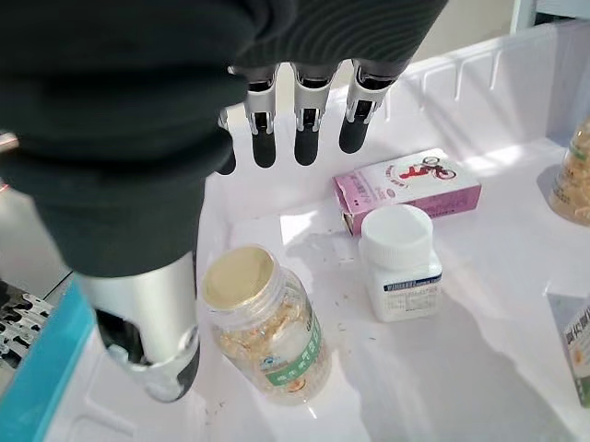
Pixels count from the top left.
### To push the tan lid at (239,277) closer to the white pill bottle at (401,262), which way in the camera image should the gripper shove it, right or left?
right

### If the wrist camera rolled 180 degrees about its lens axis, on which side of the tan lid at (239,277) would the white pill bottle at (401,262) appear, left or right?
left

